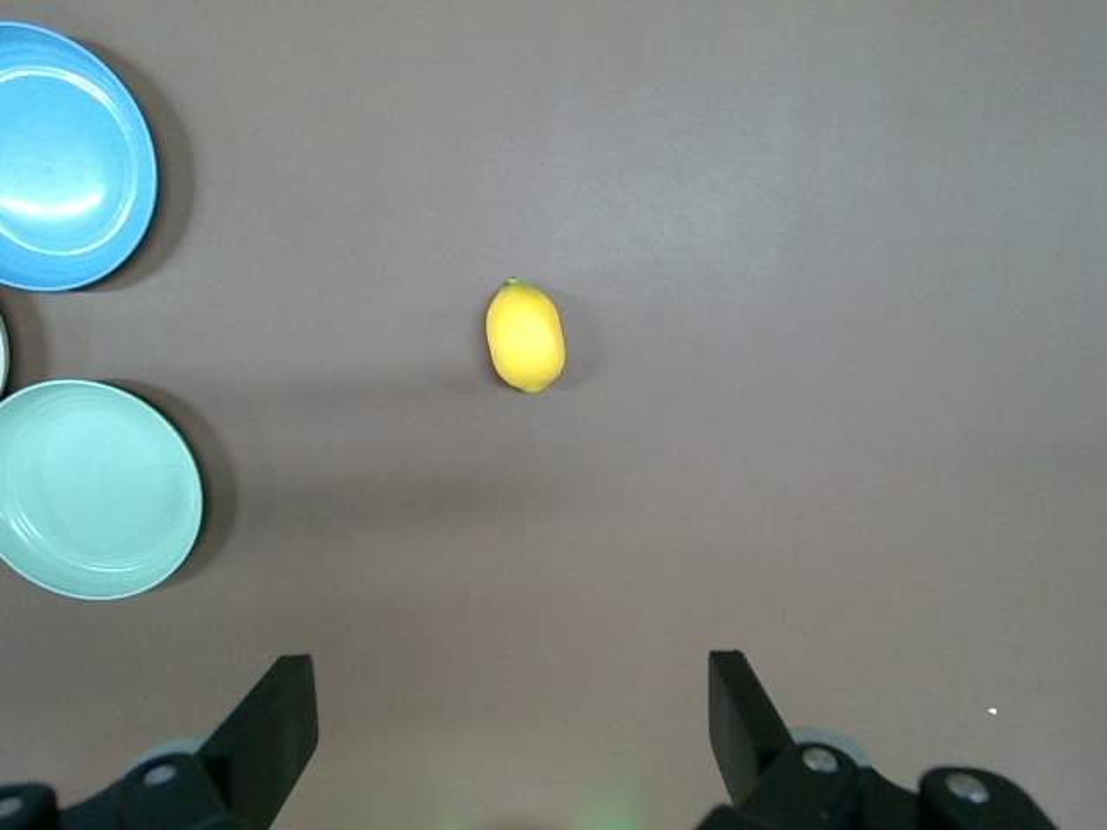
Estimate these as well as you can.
Please compute the straight-line distance between the lemon located at (524,339) and the blue plate located at (63,158). Measure in centimetres. Roughly is fine. Leave out the unit.
40
Does a 8 cm opening suffice to grasp the lemon located at (524,339) across its width?
Yes.
The lemon located at (524,339) — real length in centimetres? Roughly is fine. Leave out the unit.
9
the depth at the mint-green plate located at (89,490) in centimetres? Roughly is fine. Leave out the unit.
59
